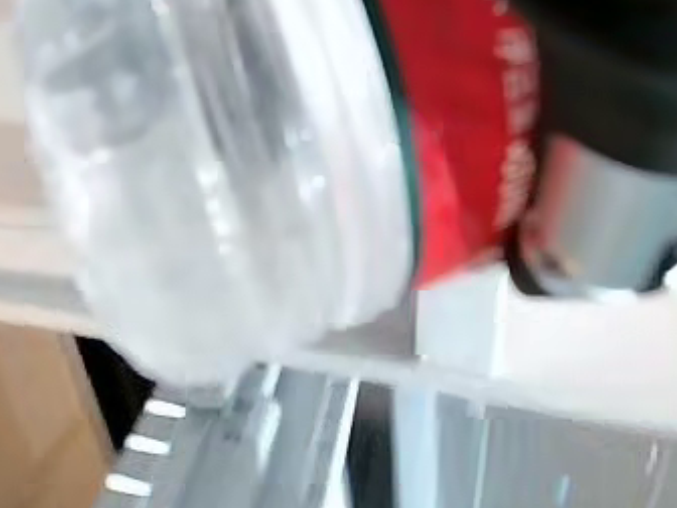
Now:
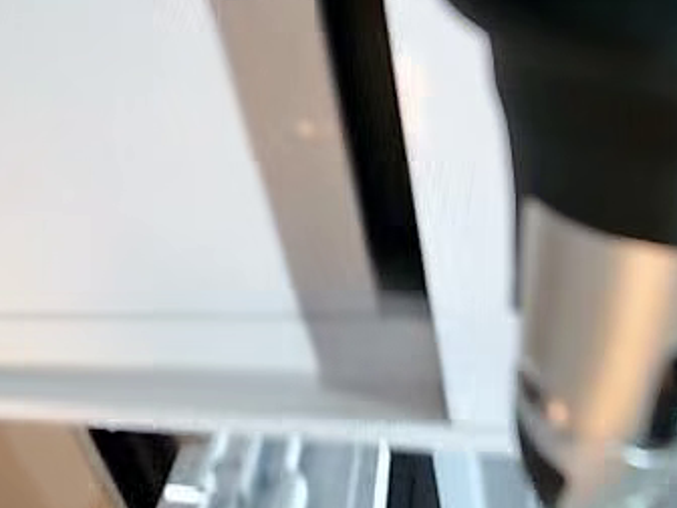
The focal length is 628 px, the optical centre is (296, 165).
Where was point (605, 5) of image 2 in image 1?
on the gripper
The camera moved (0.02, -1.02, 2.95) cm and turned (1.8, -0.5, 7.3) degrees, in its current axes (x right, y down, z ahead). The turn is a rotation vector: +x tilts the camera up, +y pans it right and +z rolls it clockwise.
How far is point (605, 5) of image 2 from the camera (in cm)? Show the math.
Match in image 1: it moves with the camera, so can't triangulate
Depth ≈ 5.3 cm
